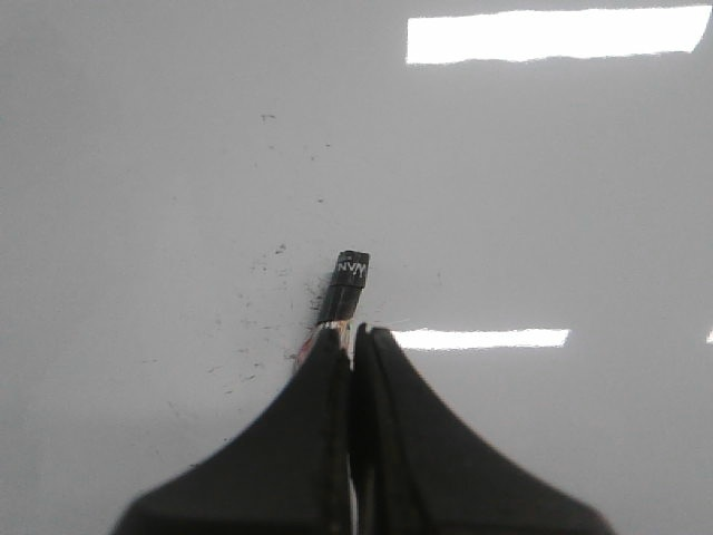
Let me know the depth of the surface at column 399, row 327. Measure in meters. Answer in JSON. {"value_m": 0.339}
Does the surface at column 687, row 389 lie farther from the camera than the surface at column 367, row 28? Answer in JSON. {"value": false}
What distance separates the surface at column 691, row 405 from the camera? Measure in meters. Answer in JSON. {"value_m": 0.331}
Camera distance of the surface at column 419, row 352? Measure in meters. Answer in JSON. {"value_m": 0.336}
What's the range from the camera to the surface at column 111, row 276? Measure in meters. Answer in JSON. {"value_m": 0.342}
